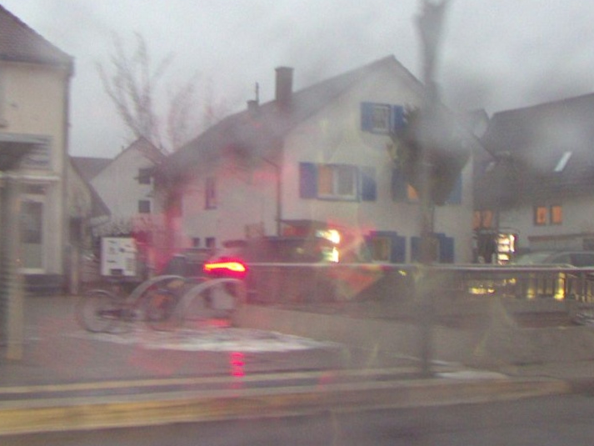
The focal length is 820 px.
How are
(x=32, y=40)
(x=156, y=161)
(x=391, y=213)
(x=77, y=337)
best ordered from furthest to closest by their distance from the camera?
(x=391, y=213), (x=32, y=40), (x=156, y=161), (x=77, y=337)

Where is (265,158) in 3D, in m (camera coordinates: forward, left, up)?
(28.38, 1.17, 2.13)

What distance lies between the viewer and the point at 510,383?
325 inches

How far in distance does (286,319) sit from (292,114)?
16100mm

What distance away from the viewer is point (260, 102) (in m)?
35.9

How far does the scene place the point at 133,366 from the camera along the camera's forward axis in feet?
25.7

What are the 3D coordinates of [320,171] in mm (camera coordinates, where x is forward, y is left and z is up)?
(28502, -745, 1717)

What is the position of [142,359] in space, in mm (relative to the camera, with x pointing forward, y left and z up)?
(8335, 1610, -1352)

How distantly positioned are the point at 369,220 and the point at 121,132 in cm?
1411

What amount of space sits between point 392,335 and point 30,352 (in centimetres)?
432

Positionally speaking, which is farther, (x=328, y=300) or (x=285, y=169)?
(x=285, y=169)

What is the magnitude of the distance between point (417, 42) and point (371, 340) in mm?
3773

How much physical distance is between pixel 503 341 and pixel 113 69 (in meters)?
10.2

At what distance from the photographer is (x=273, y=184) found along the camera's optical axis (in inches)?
1097

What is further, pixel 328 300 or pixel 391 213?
pixel 391 213

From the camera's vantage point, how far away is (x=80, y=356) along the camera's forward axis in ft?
27.5

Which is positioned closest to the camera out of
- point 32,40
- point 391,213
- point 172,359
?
point 172,359

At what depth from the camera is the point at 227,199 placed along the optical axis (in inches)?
1216

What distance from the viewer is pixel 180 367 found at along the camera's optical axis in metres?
7.89

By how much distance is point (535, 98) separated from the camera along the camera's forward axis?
153 feet

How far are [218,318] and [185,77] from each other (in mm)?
4537

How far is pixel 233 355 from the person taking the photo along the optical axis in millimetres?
8767

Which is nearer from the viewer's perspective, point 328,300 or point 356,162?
point 328,300
